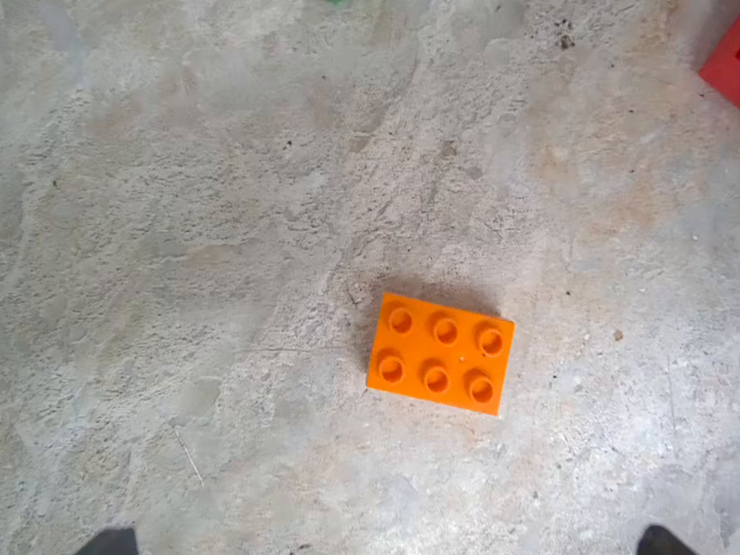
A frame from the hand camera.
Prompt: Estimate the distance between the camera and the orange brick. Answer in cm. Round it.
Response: 19

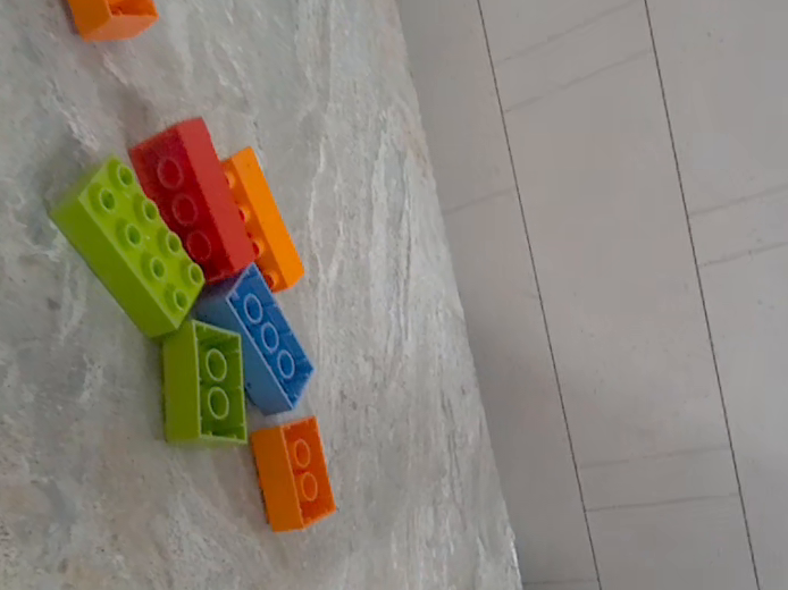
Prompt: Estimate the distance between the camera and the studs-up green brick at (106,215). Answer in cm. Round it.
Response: 29

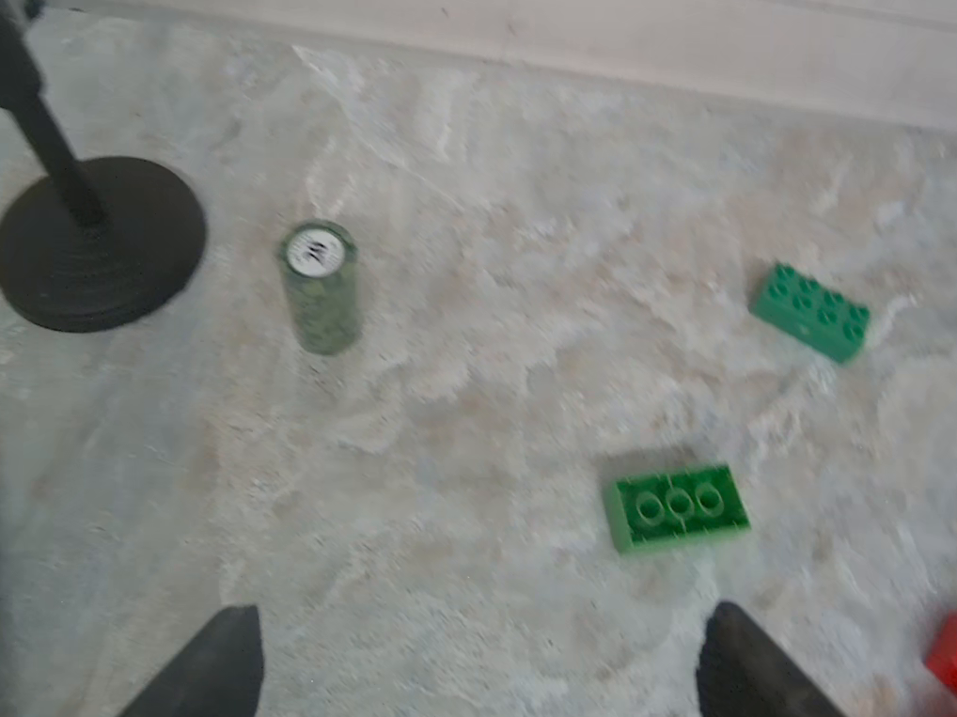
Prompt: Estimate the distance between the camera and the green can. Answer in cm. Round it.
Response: 31

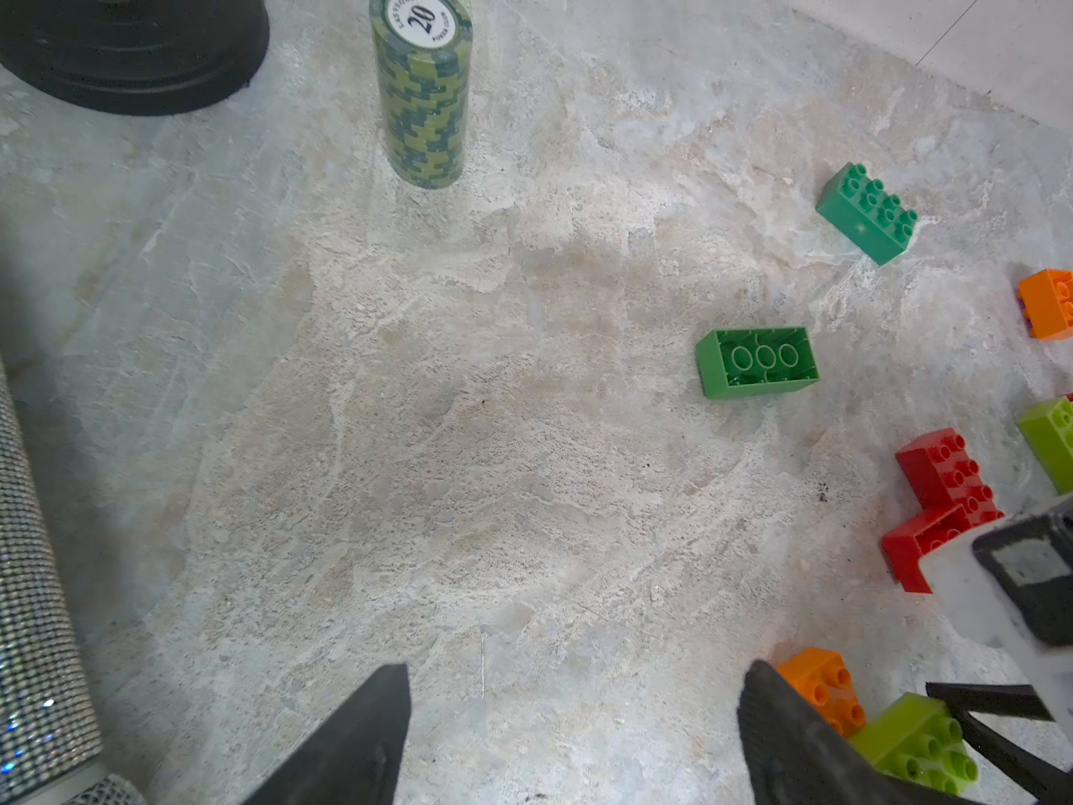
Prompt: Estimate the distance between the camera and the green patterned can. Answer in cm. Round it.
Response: 18

